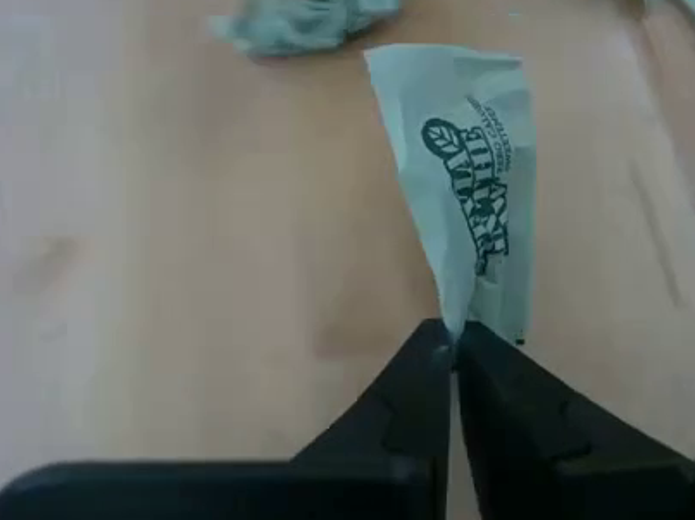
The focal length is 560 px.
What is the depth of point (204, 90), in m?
0.138
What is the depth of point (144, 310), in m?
0.117
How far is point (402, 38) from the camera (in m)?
0.143
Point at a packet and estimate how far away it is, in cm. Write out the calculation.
Pixel: (471, 174)
Endpoints: (438, 44), (521, 343)
Span in pixels = sqrt((521 - 438)^2 + (343 - 44)^2) = 310 px
Physical span ≈ 6.2 cm
Depth = focal length * physical span / span in pixels = 560 * 6.2 / 310 = 11.2 cm
